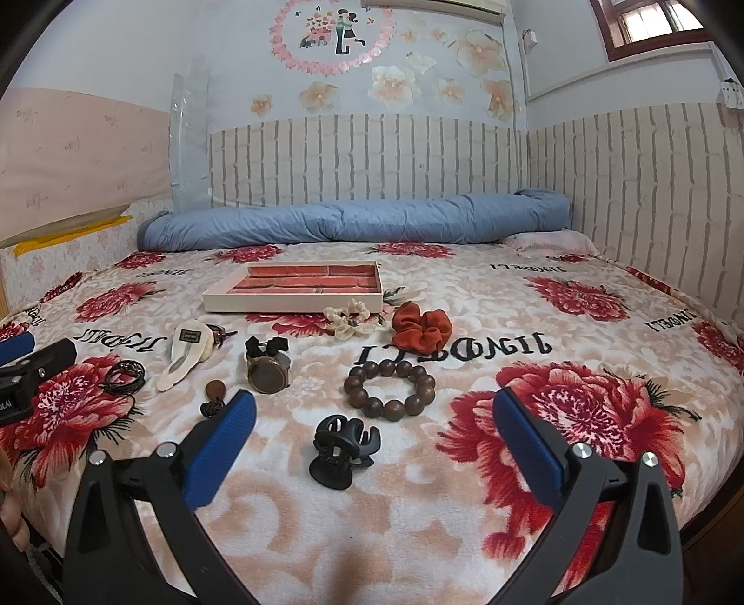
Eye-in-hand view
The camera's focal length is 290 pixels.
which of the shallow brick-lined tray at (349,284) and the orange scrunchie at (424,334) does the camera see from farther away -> shallow brick-lined tray
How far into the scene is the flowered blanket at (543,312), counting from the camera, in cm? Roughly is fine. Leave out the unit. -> 47
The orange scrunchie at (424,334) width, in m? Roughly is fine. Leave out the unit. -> 0.08
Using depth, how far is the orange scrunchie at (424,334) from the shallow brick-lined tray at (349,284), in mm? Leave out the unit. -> 292
